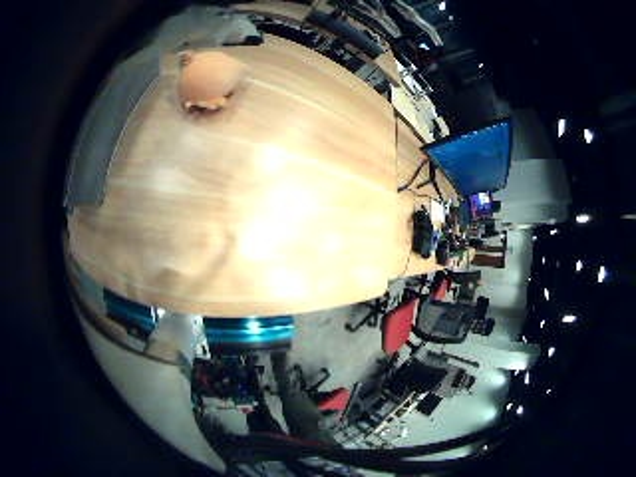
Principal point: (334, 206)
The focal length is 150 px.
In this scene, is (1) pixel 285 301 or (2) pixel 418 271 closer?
(1) pixel 285 301

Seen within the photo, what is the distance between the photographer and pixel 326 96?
33.6 centimetres

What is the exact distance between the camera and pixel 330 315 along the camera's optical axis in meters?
1.20

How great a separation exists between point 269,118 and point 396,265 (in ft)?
2.06

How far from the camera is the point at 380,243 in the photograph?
1.384ft

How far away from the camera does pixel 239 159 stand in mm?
227

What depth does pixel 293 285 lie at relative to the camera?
273mm

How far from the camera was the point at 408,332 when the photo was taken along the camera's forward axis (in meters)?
1.06

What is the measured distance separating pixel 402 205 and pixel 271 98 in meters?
0.58

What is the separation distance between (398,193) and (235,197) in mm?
558

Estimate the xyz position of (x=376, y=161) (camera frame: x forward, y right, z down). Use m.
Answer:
(0.429, 0.136, -0.166)

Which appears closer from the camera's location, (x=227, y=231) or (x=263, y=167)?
(x=227, y=231)

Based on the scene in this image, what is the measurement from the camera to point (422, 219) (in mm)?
590

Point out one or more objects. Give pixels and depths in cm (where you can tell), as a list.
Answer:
- table (259,189): 24.7 cm
- blue screen (474,154)

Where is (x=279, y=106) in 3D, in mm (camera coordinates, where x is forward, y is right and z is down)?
(266, -116, -240)

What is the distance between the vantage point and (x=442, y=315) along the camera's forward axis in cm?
132.4

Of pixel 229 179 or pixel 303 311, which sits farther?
pixel 303 311

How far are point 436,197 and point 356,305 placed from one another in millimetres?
1241
